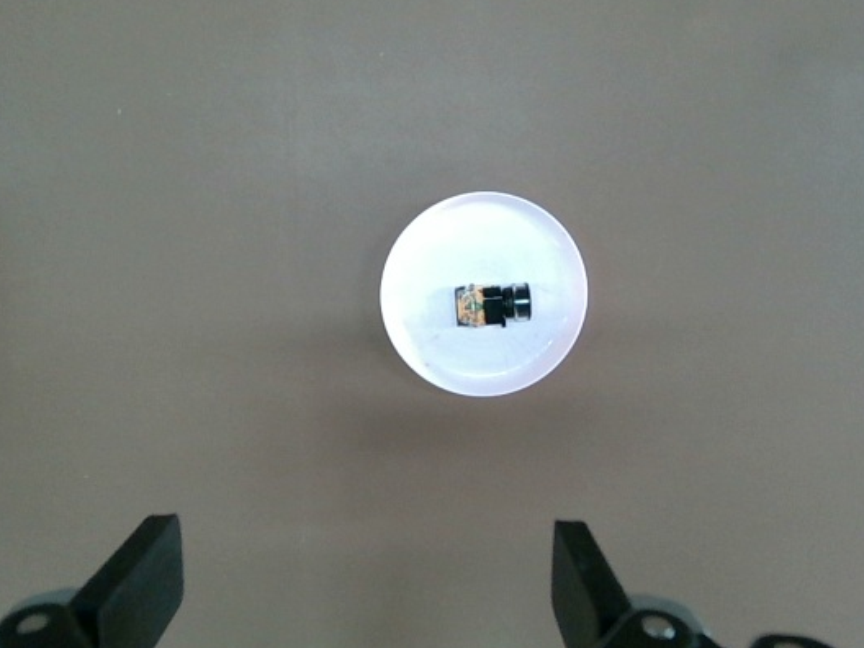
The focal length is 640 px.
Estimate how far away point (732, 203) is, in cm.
56.5
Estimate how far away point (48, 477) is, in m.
0.618
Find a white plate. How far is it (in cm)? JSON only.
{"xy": [473, 238], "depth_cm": 57.0}
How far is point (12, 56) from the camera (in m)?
0.560
